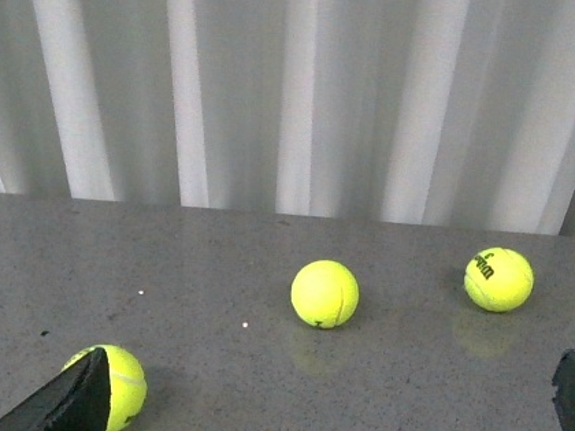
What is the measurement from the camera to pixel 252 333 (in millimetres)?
529

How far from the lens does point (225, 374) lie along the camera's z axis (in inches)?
18.73

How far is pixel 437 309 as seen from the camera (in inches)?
23.10

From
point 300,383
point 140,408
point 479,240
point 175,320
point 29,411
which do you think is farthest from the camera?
point 479,240

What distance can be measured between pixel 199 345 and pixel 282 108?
32.4 cm

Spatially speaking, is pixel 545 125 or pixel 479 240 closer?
pixel 545 125

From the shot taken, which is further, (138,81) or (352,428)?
(138,81)

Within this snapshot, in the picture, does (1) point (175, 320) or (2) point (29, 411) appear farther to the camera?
(1) point (175, 320)

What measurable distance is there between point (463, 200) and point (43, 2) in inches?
22.63

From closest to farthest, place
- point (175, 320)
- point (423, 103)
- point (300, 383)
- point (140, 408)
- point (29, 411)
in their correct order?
1. point (29, 411)
2. point (140, 408)
3. point (300, 383)
4. point (175, 320)
5. point (423, 103)

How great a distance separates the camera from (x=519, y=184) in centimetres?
72.2

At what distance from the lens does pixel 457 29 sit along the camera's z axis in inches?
25.14

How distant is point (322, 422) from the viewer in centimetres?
43.3

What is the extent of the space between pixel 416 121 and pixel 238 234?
0.27 metres

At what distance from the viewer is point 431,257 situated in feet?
2.27

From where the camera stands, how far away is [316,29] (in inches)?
25.32

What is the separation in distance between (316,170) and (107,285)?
0.982ft

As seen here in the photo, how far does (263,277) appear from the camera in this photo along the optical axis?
24.38 inches

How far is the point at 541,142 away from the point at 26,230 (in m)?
0.66

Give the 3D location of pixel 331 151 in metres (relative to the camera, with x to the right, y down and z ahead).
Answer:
(0.057, -0.082, 0.711)

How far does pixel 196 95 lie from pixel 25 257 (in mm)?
279

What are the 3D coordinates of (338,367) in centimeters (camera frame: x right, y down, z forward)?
(4.7, 13.9, 49.3)

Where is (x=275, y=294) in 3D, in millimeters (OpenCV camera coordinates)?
(-13, 86, 589)
